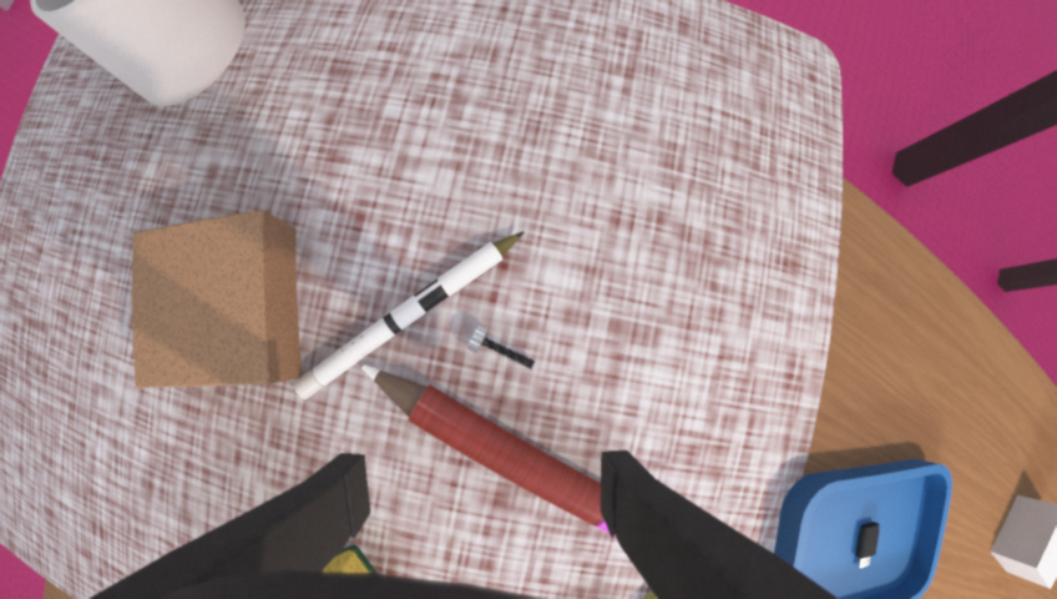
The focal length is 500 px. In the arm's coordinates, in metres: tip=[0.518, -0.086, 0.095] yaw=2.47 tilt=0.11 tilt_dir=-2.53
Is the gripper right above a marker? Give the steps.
Marker: at (494, 447)
Going straight down, the gripper lands at: (486, 447)
Offset right in the image ≈ 0.003 m
Offset up in the image ≈ 0.001 m
Image right, in the arm's axes = (cos(yaw), sin(yaw)) = (cos(2.47), sin(2.47)) = (-0.783, 0.622)
Image up, in the arm's axes = (-sin(yaw), cos(yaw)) = (-0.622, -0.783)
Move = offset right × image right + offset up × image up = 0.003 × (-0.783, 0.622) + 0.001 × (-0.622, -0.783) = (-0.003, 0.001) m
New position = tip + move = (0.518, -0.086) + (-0.003, 0.001) = (0.515, -0.085) m
Distance to move = √((-0.003)² + 0.001²) = 0.003 m
Lined up (within 0.02 m)? 0.003 < 0.02, so yes
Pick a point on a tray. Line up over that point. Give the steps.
Tray: at (841, 519)
Going straight down, the gripper lands at: (486, 447)
Offset right in the image ≈ 0.186 m
Offset up in the image ≈ -0.060 m
Image right, in the arm's axes = (cos(yaw), sin(yaw)) = (cos(2.47), sin(2.47)) = (-0.783, 0.622)
Image up, in the arm's axes = (-sin(yaw), cos(yaw)) = (-0.622, -0.783)
Move = offset right × image right + offset up × image up = 0.186 × (-0.783, 0.622) + (-0.060) × (-0.622, -0.783) = (-0.108, 0.163) m
New position = tip + move = (0.518, -0.086) + (-0.108, 0.163) = (0.410, 0.077) m
Distance to move = √((-0.108)² + 0.163²) = 0.196 m
Lined up before moving (within 0.02 m)? 0.196 ≥ 0.02, so no
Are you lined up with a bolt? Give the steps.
Bolt: at (497, 347)
Going straight down, the gripper lands at: (486, 447)
Offset right in the image ≈ 0.006 m
Offset up in the image ≈ 0.041 m
Image right, in the arm's axes = (cos(yaw), sin(yaw)) = (cos(2.47), sin(2.47)) = (-0.783, 0.622)
Image up, in the arm's axes = (-sin(yaw), cos(yaw)) = (-0.622, -0.783)
Move = offset right × image right + offset up × image up = 0.006 × (-0.783, 0.622) + 0.041 × (-0.622, -0.783) = (-0.030, -0.028) m
New position = tip + move = (0.518, -0.086) + (-0.030, -0.028) = (0.488, -0.114) m
Distance to move = √((-0.030)² + (-0.028)²) = 0.041 m
Lined up (within 0.02 m)? 0.041 ≥ 0.02, so no
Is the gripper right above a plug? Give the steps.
Plug: at (866, 543)
Going straight down, the gripper lands at: (486, 447)
Offset right in the image ≈ 0.201 m
Offset up in the image ≈ -0.076 m
Image right, in the arm's axes = (cos(yaw), sin(yaw)) = (cos(2.47), sin(2.47)) = (-0.783, 0.622)
Image up, in the arm's axes = (-sin(yaw), cos(yaw)) = (-0.622, -0.783)
Move = offset right × image right + offset up × image up = 0.201 × (-0.783, 0.622) + (-0.076) × (-0.622, -0.783) = (-0.110, 0.185) m
New position = tip + move = (0.518, -0.086) + (-0.110, 0.185) = (0.408, 0.099) m
Distance to move = √((-0.110)² + 0.185²) = 0.215 m
Lined up (within 0.02 m)? 0.215 ≥ 0.02, so no
